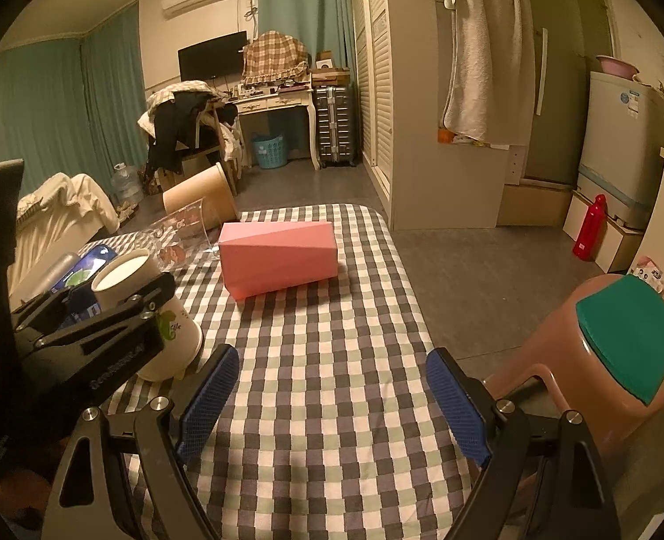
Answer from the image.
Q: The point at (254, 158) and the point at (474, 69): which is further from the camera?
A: The point at (254, 158).
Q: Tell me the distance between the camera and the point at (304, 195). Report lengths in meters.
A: Around 1.78 m.
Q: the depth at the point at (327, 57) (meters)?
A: Around 1.92 m.
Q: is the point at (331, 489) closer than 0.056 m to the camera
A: No.
